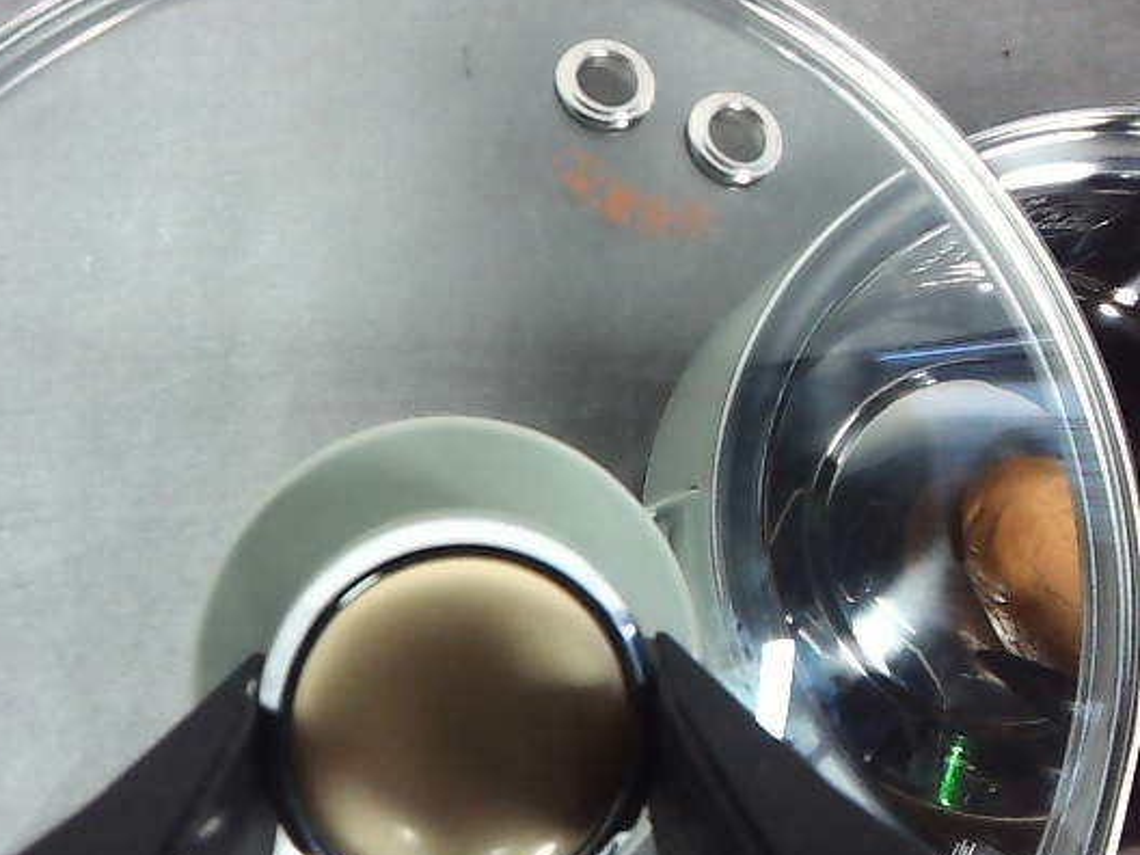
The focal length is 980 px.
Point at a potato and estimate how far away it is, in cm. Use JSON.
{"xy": [1026, 555], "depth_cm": 30.7}
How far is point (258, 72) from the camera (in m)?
0.457
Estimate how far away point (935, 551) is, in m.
0.366
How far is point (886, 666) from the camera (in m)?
0.358
